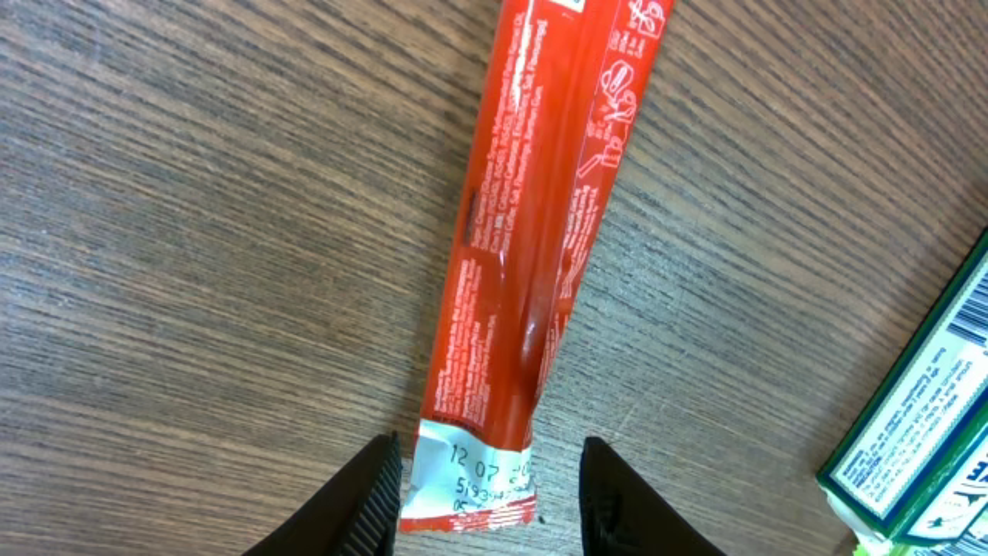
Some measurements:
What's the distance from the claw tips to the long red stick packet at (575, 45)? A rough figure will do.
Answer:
~8 centimeters
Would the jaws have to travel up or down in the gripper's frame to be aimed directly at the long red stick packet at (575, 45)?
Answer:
up
